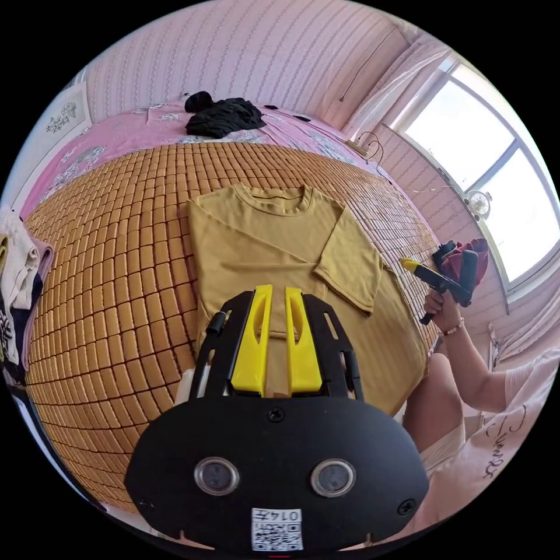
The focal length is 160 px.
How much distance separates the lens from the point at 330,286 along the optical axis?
26.0 cm

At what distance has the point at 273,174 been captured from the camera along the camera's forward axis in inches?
13.63

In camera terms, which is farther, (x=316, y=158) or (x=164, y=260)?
(x=316, y=158)

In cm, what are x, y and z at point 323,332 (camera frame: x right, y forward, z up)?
(2.2, 8.4, -2.4)

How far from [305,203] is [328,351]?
326 mm

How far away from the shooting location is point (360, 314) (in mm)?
263

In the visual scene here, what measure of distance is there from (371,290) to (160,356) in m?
0.354

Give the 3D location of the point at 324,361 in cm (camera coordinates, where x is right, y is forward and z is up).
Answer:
(1.9, 6.9, -3.5)

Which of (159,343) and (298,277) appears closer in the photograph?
(159,343)

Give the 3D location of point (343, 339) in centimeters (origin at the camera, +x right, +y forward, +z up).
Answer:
(3.2, 8.0, -2.8)

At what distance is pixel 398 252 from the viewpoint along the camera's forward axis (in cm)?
40.9

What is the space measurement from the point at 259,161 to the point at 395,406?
24.88 inches

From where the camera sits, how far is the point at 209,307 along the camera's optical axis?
7.22 inches

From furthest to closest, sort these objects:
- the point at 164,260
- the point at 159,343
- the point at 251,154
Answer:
the point at 251,154, the point at 164,260, the point at 159,343

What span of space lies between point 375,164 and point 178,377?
1.393 meters

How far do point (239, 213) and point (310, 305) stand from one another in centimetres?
22.3

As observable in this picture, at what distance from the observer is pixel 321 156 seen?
0.521 meters

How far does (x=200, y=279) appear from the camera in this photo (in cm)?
19.0

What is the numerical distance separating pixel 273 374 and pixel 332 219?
328mm

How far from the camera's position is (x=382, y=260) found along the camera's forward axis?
0.352 metres

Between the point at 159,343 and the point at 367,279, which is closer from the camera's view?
the point at 159,343

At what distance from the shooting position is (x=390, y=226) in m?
0.472

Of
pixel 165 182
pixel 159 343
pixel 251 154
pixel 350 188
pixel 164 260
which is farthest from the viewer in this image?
pixel 350 188
